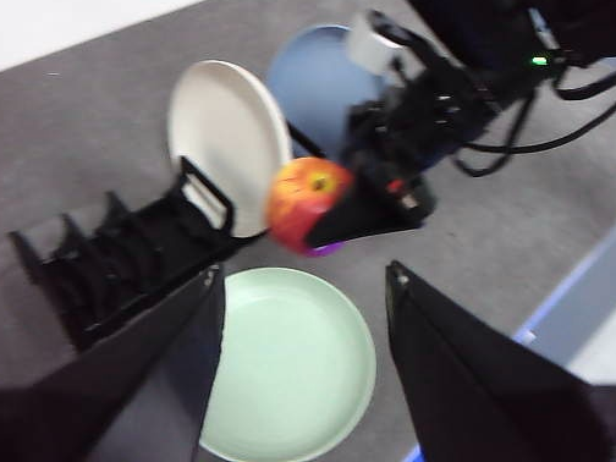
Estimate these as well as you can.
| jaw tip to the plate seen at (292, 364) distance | 0.442 metres |
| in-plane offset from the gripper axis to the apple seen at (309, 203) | right: 0.003 metres; down: 0.090 metres |
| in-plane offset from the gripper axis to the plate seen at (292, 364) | left: 0.013 metres; down: 0.297 metres |
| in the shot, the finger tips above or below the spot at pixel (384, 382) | above |
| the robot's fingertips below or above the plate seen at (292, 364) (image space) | above |
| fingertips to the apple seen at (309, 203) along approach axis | 0.249 metres |
